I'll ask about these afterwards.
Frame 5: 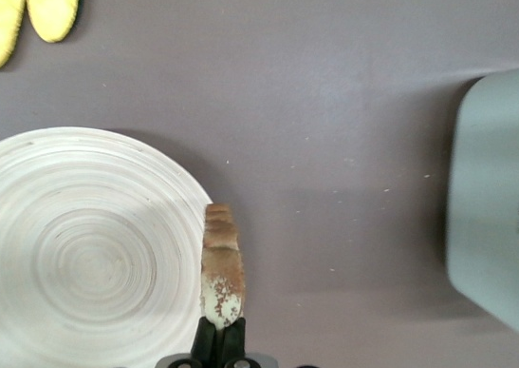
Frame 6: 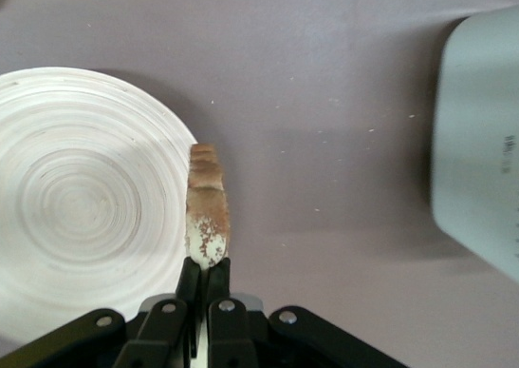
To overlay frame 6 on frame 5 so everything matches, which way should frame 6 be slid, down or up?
down
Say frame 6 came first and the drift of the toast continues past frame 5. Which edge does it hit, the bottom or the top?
the bottom
